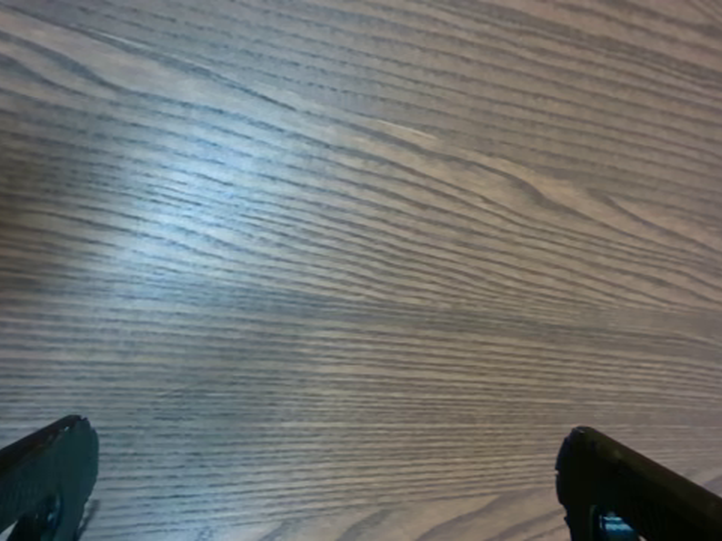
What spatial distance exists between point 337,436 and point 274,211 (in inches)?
3.79

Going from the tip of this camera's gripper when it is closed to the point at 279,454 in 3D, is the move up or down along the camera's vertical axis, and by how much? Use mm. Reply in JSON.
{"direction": "down", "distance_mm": 38}

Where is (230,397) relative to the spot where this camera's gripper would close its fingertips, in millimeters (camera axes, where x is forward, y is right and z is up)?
(82, -41, -13)

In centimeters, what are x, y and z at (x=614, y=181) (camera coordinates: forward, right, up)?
(27.6, 13.9, 4.9)

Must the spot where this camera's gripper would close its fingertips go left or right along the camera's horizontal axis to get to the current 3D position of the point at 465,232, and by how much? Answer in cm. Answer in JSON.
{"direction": "right", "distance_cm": 5.4}

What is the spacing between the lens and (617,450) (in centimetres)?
8.2

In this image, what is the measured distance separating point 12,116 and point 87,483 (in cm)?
10.9

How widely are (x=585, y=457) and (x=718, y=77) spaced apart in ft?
1.086

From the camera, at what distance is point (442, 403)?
0.750 feet

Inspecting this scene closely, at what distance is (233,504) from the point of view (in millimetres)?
181

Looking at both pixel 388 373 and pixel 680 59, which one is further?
pixel 680 59

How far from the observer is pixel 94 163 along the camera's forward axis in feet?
0.483

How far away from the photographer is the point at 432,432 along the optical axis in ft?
0.745

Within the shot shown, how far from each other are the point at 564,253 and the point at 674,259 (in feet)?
0.334

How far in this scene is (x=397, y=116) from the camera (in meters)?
0.202

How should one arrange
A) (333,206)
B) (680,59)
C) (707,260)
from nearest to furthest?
(333,206) → (680,59) → (707,260)

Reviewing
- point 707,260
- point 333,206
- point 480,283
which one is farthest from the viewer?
point 707,260

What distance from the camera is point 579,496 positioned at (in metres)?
0.090

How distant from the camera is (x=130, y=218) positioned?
0.505 ft

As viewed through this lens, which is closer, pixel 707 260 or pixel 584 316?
pixel 584 316

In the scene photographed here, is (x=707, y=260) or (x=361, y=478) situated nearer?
(x=361, y=478)

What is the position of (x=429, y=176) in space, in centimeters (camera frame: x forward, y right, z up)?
(21.3, 2.9, 4.0)

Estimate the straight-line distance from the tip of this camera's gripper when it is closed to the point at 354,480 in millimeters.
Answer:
126

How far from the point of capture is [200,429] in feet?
0.564

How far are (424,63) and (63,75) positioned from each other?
136mm

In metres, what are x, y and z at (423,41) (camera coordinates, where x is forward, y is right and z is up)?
(0.204, 0.026, 0.095)

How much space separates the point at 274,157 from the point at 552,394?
0.194 metres
